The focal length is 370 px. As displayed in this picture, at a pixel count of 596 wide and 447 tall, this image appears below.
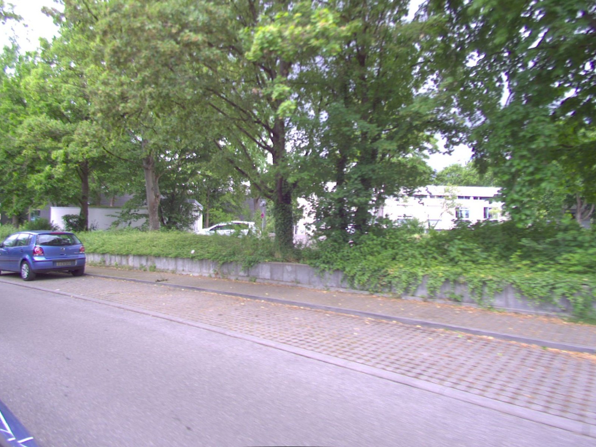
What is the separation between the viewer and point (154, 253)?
1252 cm

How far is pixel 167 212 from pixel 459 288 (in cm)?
1930

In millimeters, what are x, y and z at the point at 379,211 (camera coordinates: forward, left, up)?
(8151, -1787, 246)

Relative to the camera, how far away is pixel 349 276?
7.94m

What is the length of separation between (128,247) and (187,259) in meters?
3.66

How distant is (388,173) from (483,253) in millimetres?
2417

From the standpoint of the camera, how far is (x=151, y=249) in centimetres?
1307

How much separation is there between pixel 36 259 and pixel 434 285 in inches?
423

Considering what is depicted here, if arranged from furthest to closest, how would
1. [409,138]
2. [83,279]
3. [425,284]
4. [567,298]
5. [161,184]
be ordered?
[161,184]
[83,279]
[409,138]
[425,284]
[567,298]

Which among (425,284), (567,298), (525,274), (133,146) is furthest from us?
(133,146)

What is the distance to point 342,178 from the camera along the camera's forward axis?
883cm

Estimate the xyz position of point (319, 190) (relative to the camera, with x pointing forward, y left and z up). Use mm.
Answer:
(9031, -508, 775)

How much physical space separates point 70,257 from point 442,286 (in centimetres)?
1067

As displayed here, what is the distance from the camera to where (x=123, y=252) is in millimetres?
13548

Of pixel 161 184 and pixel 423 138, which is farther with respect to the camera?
pixel 161 184

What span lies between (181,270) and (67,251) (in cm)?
352

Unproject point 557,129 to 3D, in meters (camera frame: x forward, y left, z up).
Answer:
(5.89, -4.06, 1.42)

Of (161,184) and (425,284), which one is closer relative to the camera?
(425,284)

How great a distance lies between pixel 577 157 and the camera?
1034 cm

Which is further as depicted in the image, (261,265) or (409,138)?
(261,265)

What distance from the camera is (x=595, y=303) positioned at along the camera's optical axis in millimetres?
5286

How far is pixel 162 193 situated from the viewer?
22.5m

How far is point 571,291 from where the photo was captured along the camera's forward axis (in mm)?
5475
